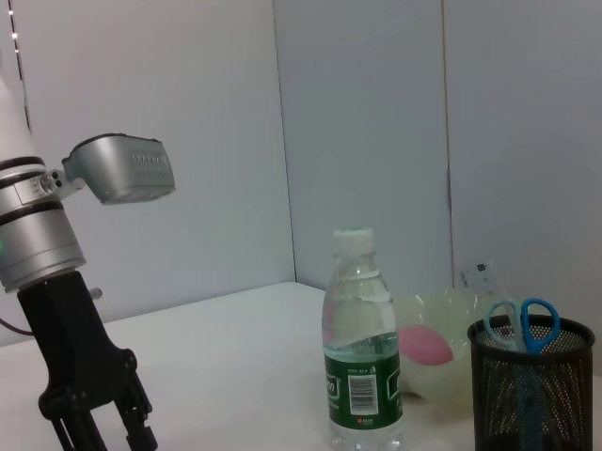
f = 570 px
Exceeds 1 centimetre in width: the white cap located at (x=352, y=241)?
yep
Please tell me the depth of the pen holder located at (x=531, y=398) as seen from the camera. [centimeters]
37.5 centimetres
What's the end-to-end length of the white cap located at (x=352, y=241) in centimeters?
3.0 centimetres
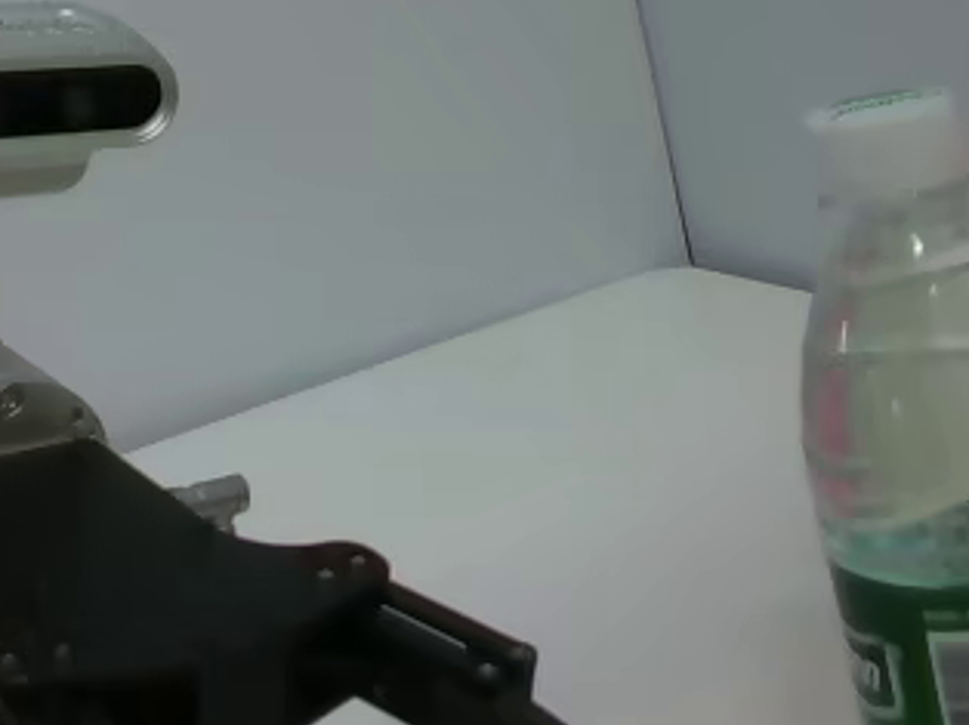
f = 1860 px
Please tell me the depth of the white cap located at (x=890, y=146) as seen from the camera. [centimeters]
38.0 centimetres
